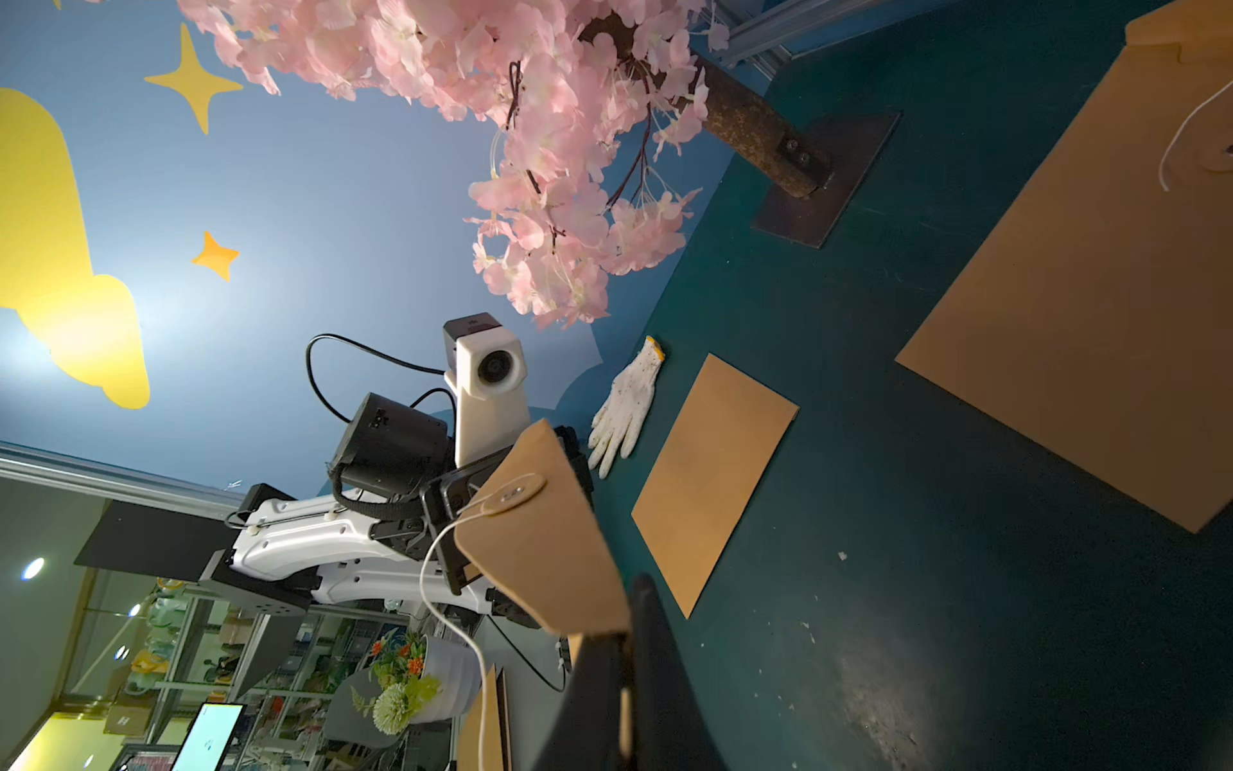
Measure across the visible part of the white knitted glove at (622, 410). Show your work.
Real span ≈ 22.1 cm
Opposite edges: (598, 464), (655, 342)
Span in the image = √((655 - 598)² + (464 - 342)²) = 135 px
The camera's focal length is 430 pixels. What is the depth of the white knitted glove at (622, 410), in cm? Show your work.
Depth = focal length × real span / span in the image = 430 × 22.1 / 135 = 70.4 cm
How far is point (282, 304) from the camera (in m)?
0.651
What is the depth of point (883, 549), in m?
0.313
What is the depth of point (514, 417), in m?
0.264
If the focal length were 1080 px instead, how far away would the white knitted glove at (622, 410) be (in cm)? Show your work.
Depth = focal length × real span / span in the image = 1080 × 22.1 / 135 = 176.8 cm
